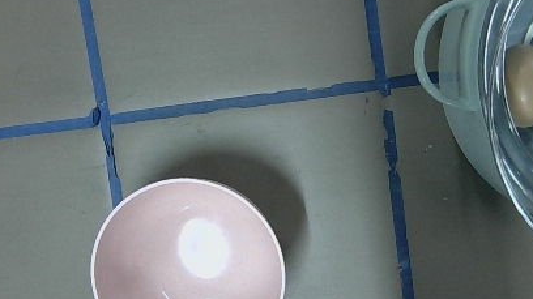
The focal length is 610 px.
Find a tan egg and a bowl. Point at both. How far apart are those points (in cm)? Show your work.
Tan egg: pixel (529, 76), depth ≈ 42.1 cm
Bowl: pixel (186, 256), depth ≈ 52.2 cm
Difference across the image ≈ 29.5 cm
Depth difference = 52.2 - 42.1 = 10.1 cm
Total distance = sqrt(difference across the image^2 + depth difference^2) = sqrt(29.5^2 + 10.1^2) = 31.2 cm
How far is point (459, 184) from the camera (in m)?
0.51
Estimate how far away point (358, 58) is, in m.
0.51
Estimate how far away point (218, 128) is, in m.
0.52
